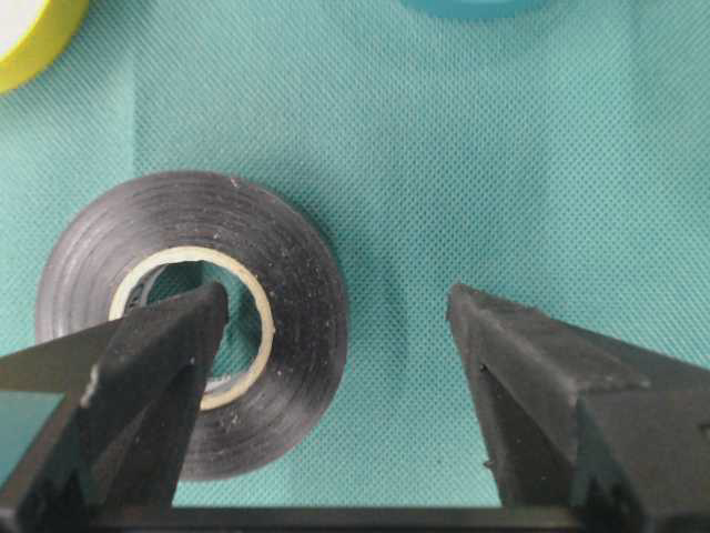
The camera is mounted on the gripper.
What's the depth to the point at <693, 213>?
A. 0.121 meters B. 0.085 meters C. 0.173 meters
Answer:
C. 0.173 meters
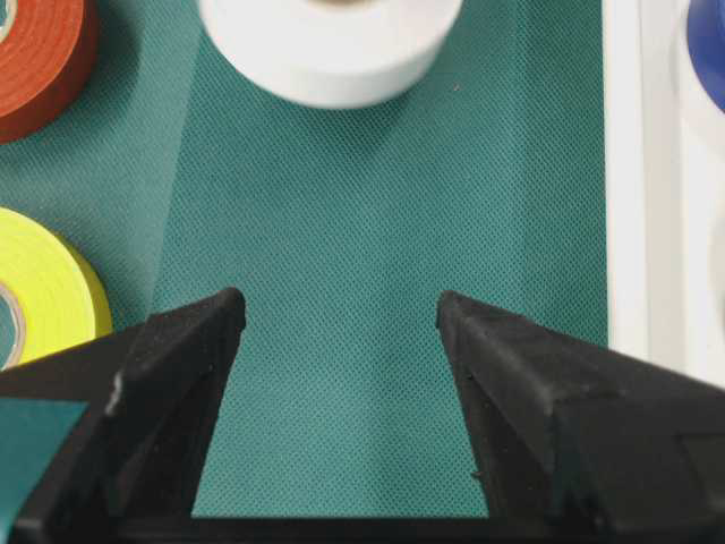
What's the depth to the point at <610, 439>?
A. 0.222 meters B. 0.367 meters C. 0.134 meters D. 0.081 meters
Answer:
D. 0.081 meters
